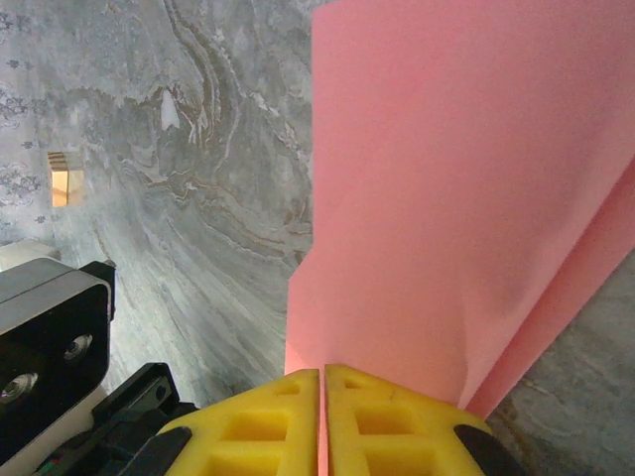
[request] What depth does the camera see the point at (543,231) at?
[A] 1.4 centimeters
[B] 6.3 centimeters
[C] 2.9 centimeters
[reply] B
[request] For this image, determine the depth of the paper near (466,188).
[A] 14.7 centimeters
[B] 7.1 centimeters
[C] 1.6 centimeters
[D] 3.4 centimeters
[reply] B
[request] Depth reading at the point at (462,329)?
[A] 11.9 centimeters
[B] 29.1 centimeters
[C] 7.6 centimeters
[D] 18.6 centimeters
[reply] C
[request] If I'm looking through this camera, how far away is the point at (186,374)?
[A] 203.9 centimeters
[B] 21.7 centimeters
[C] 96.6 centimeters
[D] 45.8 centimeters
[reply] B
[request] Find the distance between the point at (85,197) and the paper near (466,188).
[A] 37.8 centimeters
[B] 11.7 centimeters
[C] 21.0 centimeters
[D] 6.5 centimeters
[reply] A
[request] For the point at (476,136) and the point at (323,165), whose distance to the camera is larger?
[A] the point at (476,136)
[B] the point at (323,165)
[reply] B
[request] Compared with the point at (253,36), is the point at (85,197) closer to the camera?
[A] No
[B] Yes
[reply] A
